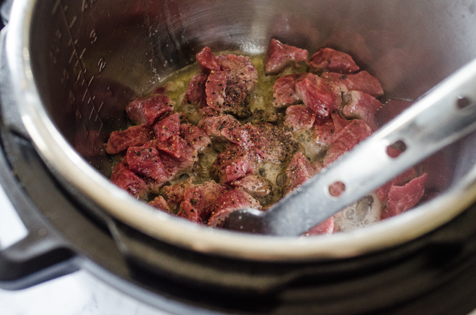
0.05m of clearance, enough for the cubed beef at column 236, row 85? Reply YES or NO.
YES

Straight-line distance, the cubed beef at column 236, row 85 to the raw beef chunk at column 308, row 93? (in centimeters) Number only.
4.2

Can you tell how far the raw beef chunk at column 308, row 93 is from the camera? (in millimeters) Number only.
255

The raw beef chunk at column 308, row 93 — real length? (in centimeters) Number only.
4.0

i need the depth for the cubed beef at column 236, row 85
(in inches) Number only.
10.2

